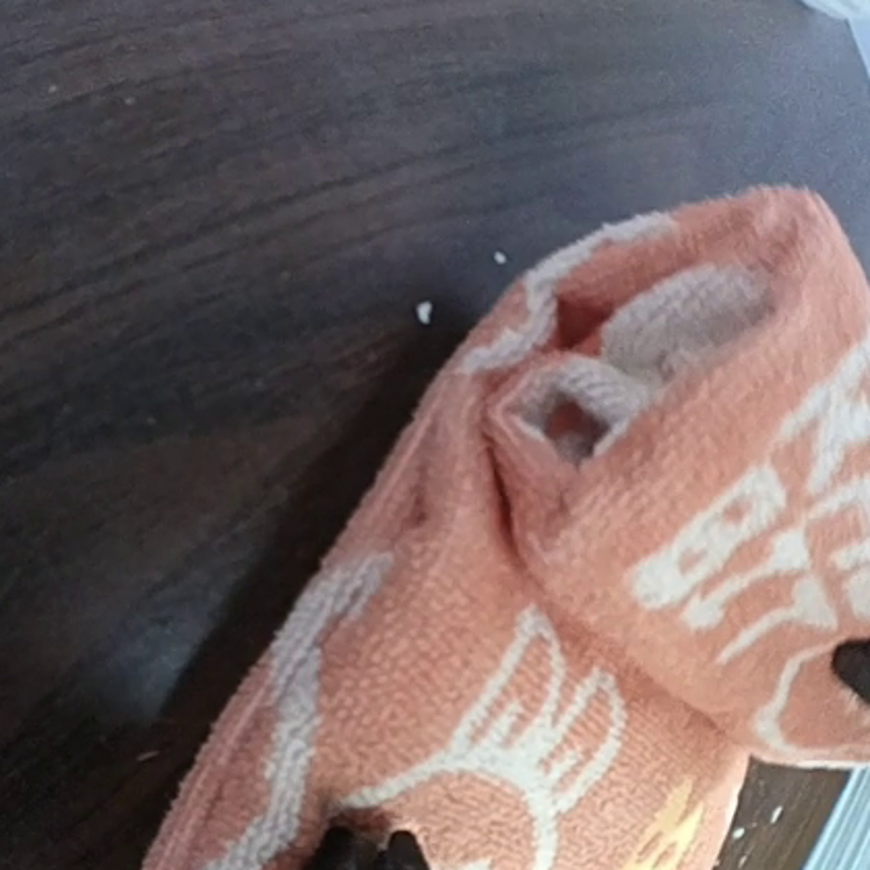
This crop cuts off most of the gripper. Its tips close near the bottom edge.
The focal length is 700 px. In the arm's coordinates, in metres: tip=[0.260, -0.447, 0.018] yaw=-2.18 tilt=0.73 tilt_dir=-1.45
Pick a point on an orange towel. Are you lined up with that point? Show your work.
Orange towel: at (585, 598)
Going straight down, the gripper lands at: (338, 840)
Error right in the picture: about 0.020 m
Error up in the picture: about 0.040 m
Picture right, in the arm's axes = (cos(yaw), sin(yaw)) = (cos(-2.18), sin(-2.18)) = (-0.572, -0.820)
Picture up, in the arm's axes = (-sin(yaw), cos(yaw)) = (0.820, -0.572)
Move = error right * picture right + error up * picture up = 0.020 * (-0.572, -0.820) + 0.040 * (0.820, -0.572) = (0.021, -0.039) m
New position = tip + move = (0.260, -0.447) + (0.021, -0.039) = (0.281, -0.486) m
Distance to move = sqrt(0.021^2 + (-0.039)^2) = 0.044 m
Lined up (within 0.02 m)? 0.044 >= 0.02, so no
